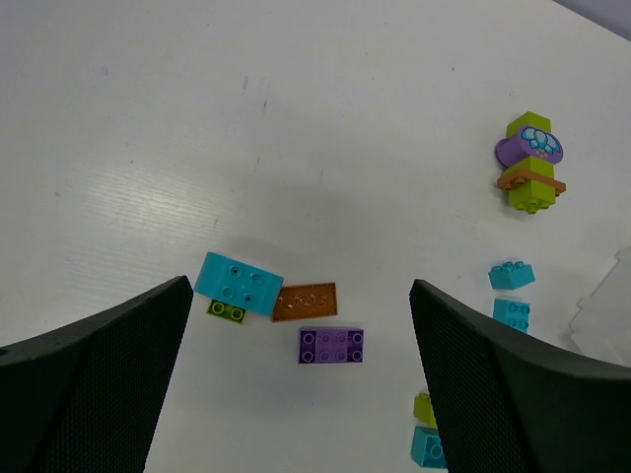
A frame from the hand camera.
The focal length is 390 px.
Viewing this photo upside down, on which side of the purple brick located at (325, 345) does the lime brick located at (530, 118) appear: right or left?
left
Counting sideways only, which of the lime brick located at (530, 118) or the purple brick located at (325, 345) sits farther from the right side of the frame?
the purple brick
